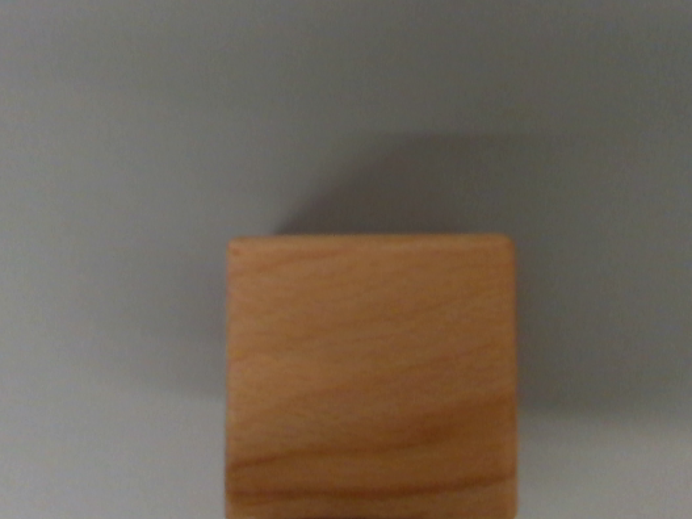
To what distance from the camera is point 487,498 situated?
0.380ft

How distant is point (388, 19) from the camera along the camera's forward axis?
162 mm

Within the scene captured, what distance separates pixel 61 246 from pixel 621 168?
0.377 ft

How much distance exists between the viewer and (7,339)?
16.7cm

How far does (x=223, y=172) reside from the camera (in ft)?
0.539

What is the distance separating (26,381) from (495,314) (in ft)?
0.336

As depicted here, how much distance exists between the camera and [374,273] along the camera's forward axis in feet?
0.385

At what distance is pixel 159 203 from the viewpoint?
0.165m

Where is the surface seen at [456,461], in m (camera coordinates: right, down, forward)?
(0.016, 0.029, 0.116)

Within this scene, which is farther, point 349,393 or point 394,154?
point 394,154

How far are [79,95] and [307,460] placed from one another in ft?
0.307

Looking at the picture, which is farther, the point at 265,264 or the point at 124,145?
the point at 124,145

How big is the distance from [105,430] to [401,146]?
84mm

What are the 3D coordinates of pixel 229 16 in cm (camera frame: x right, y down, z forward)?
(-2.4, -5.0, 16.4)

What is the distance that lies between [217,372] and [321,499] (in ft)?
0.179

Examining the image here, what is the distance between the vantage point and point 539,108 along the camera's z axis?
0.161m

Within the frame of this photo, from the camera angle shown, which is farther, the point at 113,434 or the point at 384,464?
the point at 113,434

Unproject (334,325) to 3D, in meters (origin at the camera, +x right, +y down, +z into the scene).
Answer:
(-0.002, 0.010, 0.117)

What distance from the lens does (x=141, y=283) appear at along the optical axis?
0.543 ft

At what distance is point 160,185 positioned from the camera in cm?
16.5
